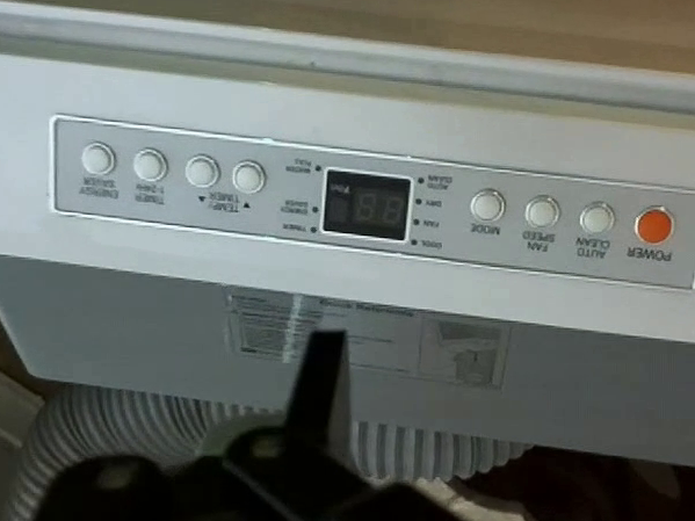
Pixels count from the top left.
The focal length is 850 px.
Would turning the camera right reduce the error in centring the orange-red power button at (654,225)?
yes

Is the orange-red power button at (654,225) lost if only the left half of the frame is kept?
yes

